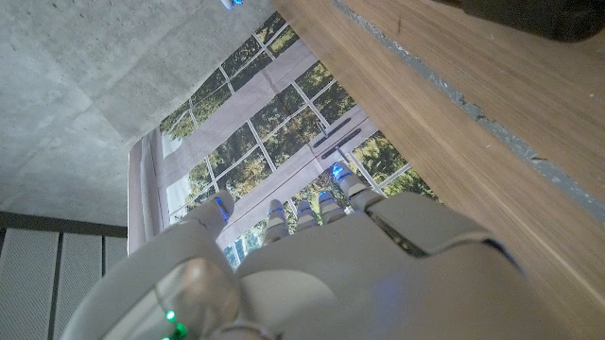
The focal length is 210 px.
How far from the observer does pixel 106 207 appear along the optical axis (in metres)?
1.23

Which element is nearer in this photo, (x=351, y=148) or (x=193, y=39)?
(x=351, y=148)

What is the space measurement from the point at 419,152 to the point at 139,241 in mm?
849

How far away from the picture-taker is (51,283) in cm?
104.3

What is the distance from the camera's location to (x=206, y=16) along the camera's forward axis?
806 mm

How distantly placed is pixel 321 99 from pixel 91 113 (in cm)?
95.1

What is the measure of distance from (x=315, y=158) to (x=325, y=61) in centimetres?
27.3

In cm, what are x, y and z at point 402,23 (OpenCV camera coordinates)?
(12.5, -16.7, 25.4)

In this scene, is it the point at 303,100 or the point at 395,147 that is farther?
the point at 303,100

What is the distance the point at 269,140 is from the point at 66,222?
53.92 inches

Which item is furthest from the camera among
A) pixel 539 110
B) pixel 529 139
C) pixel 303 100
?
pixel 303 100

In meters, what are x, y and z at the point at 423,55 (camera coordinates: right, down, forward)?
(0.149, -0.130, 0.250)

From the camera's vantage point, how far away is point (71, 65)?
75.2cm

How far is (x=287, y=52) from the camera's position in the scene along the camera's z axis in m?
0.78

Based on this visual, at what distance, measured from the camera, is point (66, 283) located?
1086mm

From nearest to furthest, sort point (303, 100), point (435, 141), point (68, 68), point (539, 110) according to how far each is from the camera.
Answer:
point (539, 110), point (435, 141), point (303, 100), point (68, 68)

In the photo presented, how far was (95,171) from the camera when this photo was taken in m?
1.05

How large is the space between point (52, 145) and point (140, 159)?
1.221 ft

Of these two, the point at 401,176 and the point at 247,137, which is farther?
the point at 247,137

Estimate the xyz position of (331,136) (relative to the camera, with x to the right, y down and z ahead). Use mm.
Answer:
(93, -97, 585)

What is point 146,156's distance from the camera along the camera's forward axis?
90.0 cm

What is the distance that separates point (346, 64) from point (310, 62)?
259mm

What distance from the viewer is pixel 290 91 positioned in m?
0.70
